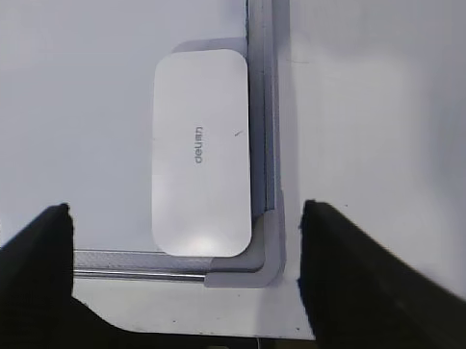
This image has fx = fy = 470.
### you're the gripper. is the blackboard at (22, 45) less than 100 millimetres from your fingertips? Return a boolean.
false

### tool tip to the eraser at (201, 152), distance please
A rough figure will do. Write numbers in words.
one hundred seventy millimetres

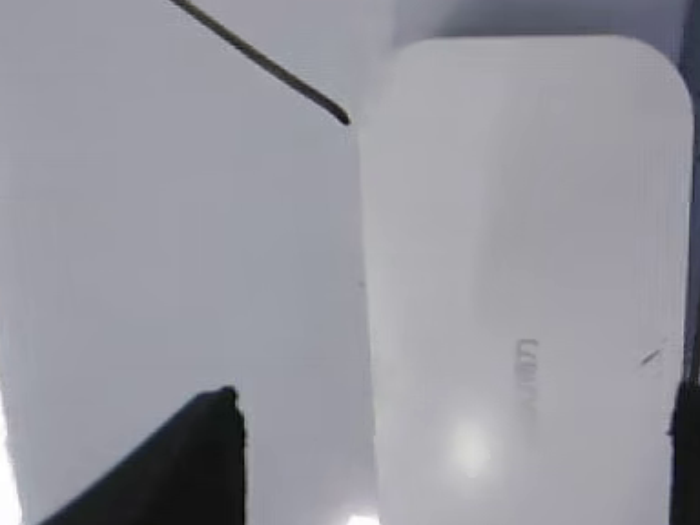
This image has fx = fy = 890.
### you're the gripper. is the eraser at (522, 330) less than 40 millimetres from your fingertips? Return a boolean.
false

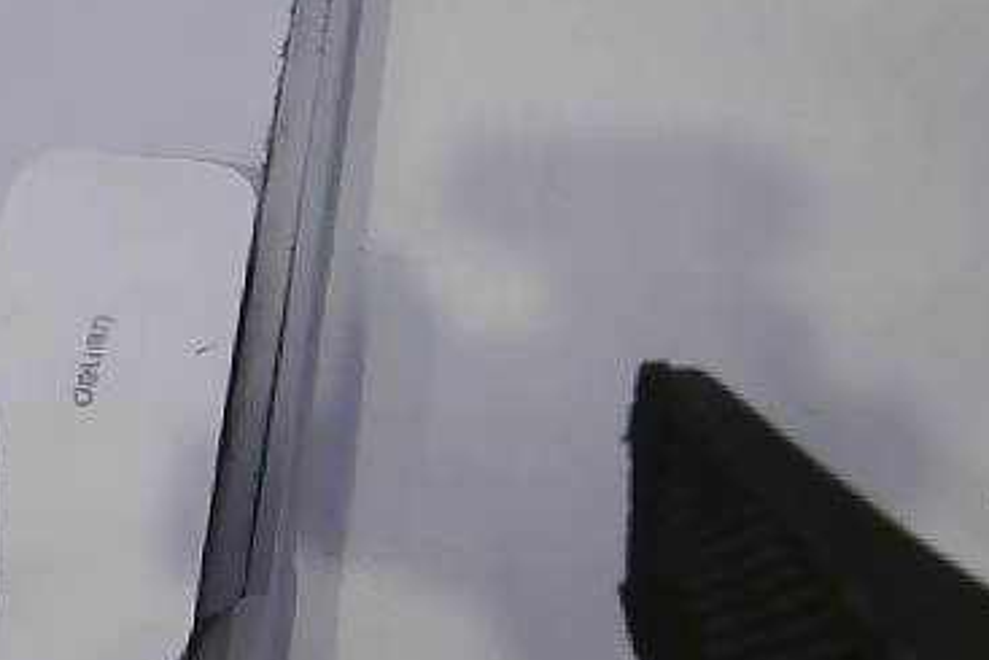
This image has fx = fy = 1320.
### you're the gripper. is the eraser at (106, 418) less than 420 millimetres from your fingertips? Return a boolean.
true

